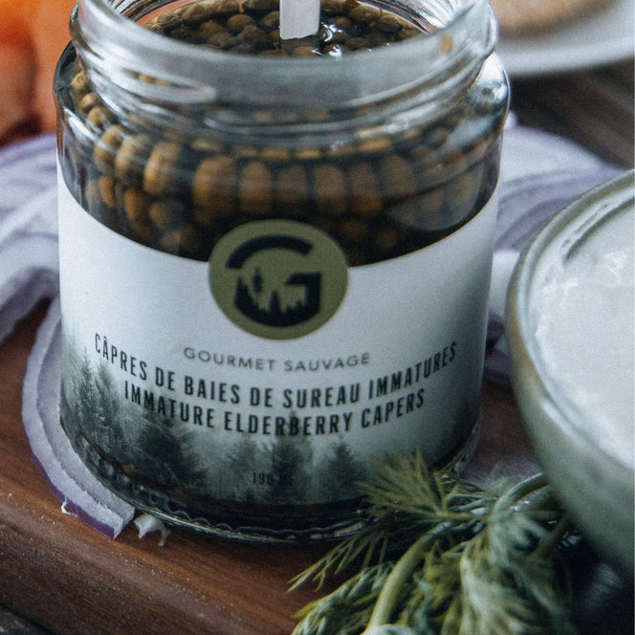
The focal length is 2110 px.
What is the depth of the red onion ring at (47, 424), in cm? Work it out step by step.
Edge pixels: (40, 326), (115, 538)
True span ≈ 3.9 cm
Apparent span = √((115 − 40)² + (538 − 326)²) = 225 px
Depth = focal length × true span ÷ apparent span = 2110 × 3.9 ÷ 225 = 36.6 cm
